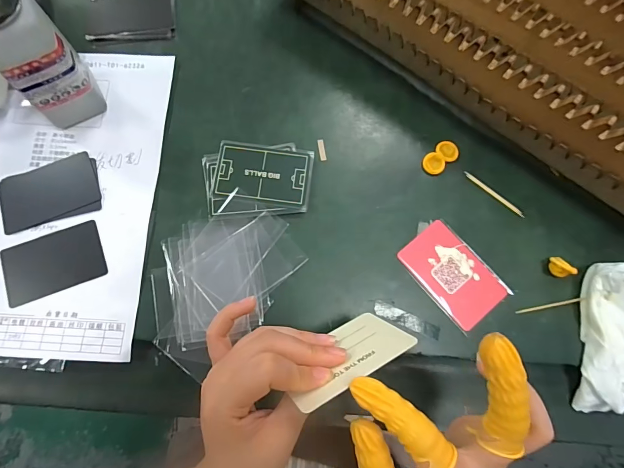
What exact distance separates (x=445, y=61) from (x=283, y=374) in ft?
0.948

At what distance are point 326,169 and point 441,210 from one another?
113mm

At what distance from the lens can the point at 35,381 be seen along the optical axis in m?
0.276

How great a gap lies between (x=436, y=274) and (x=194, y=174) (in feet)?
0.778

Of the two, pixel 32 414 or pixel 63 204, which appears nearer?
pixel 63 204

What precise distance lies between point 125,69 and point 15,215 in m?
0.177

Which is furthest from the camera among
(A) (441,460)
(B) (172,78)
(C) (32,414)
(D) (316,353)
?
(C) (32,414)

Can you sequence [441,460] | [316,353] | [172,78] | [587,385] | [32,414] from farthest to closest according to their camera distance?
1. [32,414]
2. [172,78]
3. [587,385]
4. [316,353]
5. [441,460]

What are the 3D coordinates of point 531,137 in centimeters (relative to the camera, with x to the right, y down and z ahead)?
(18.7, -8.3, 31.8)

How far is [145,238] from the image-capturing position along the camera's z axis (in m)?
0.303

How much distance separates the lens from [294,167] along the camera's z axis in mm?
326

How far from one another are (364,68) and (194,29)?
18.2 centimetres

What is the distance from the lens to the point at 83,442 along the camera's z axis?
0.920 metres

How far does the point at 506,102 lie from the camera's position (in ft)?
1.015

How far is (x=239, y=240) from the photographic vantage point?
30.8cm

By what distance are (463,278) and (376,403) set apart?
169 millimetres

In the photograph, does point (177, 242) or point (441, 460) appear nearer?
point (441, 460)

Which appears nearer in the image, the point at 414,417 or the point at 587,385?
the point at 414,417

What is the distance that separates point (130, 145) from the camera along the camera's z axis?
1.071ft

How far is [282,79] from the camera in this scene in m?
0.358

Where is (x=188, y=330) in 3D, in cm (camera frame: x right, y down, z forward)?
(-10.3, 8.0, 28.5)

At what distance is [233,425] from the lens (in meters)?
0.195

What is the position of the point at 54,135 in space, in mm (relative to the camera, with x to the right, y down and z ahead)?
(-252, -96, 324)
